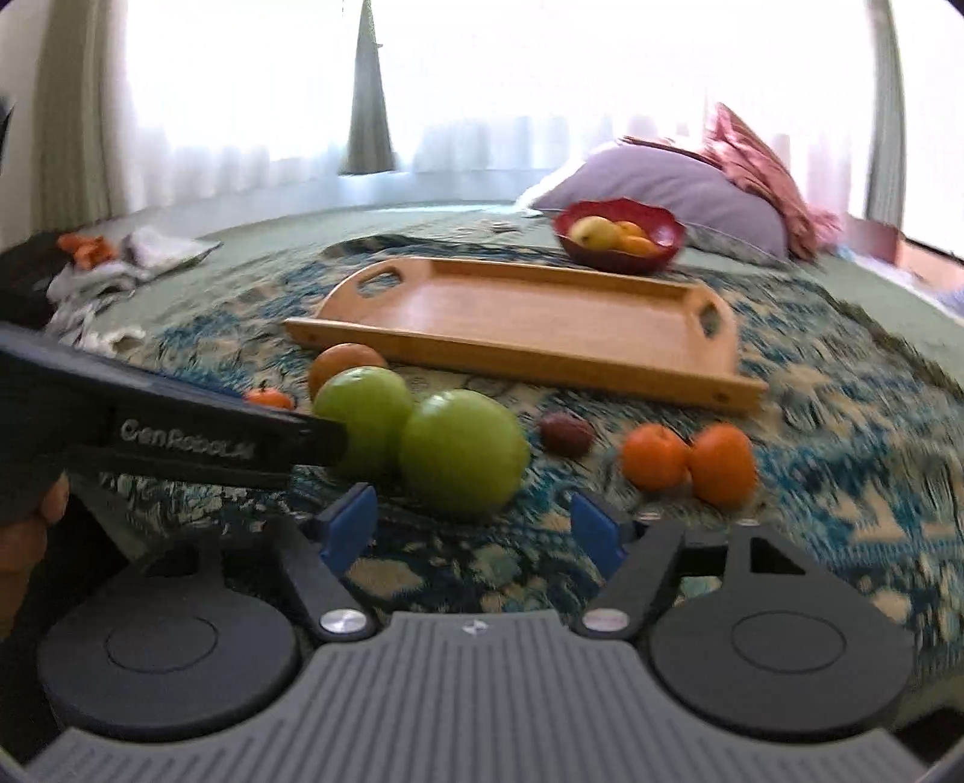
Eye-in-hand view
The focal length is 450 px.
Prompt: Is the width of the big green apple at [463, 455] larger than 4.5 in? Return a boolean.
Response: False

Prompt: Express, in the camera's frame, the shift needed to bring the big green apple at [463, 455] to the location of the wooden tray at [537, 324]: left/right, up/down, forward/back. Use inches.
Response: 2.3 right, 3.2 up, 8.4 forward

Prompt: What horizontal direction, left or right, takes the red bowl at [657, 221] to the big green apple in this picture?
Response: left

Prompt: Which vertical direction in the frame gets the yellow fruit at [594, 232] over to the big green apple?
Response: down

Prompt: to bring the wooden tray at [537, 324] to the red bowl at [657, 221], closer to camera or farther from camera?
Response: farther

Prompt: Is the wooden tray at [537, 324] closer to the camera than the yellow fruit at [594, 232]? Answer closer if so, farther if not.
Response: closer

